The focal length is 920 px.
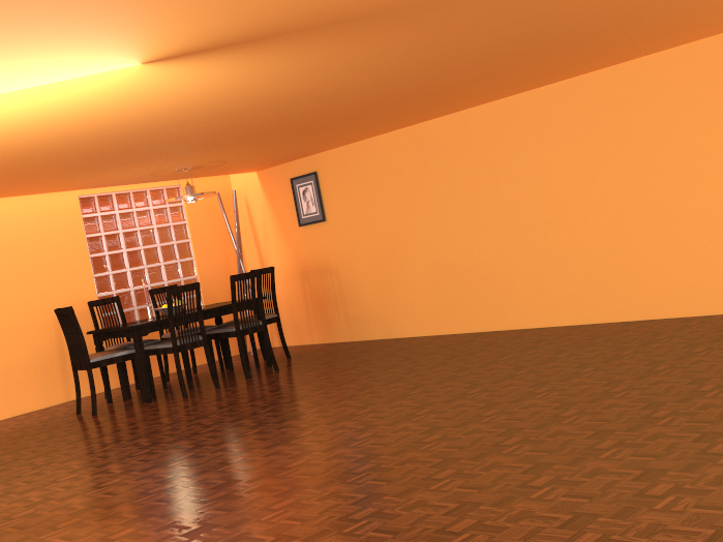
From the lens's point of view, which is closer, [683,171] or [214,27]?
[214,27]

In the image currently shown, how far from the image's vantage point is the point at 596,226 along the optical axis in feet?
20.9

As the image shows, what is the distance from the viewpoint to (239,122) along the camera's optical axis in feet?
18.0

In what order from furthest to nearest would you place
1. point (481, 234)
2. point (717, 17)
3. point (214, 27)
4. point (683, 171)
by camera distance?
point (481, 234) → point (683, 171) → point (717, 17) → point (214, 27)

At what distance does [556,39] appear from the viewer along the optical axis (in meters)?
4.72

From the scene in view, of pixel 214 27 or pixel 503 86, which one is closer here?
pixel 214 27

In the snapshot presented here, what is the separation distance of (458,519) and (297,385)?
11.4 feet

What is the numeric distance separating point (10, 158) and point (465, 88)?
2.80 m

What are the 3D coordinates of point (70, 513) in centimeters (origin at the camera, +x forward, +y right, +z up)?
(378, -120, -100)

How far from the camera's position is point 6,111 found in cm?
393

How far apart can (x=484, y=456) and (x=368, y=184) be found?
4599 mm

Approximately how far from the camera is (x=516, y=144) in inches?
264

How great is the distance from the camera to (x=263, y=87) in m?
4.51

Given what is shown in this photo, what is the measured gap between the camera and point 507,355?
581 cm

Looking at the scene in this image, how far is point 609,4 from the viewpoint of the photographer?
4.09 m

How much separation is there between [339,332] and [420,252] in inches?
50.8

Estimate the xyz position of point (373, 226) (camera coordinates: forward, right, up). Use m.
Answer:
(7.85, 0.11, 0.39)

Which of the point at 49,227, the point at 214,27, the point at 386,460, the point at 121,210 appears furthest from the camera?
the point at 121,210

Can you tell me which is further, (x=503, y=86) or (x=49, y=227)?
(x=49, y=227)

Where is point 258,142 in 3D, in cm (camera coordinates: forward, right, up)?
(660, -75, 93)

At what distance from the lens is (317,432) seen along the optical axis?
4.49m

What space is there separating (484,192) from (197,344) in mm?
2441

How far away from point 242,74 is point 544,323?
11.5 feet
